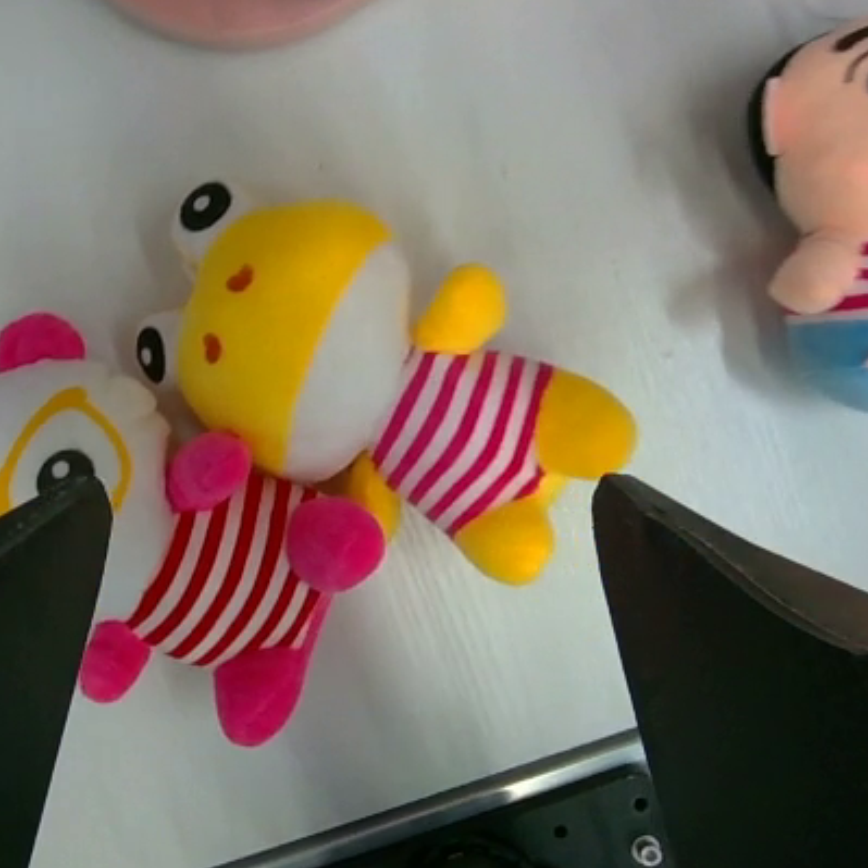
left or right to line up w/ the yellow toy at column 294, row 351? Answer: Left
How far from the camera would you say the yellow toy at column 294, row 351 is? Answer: 12.4 inches
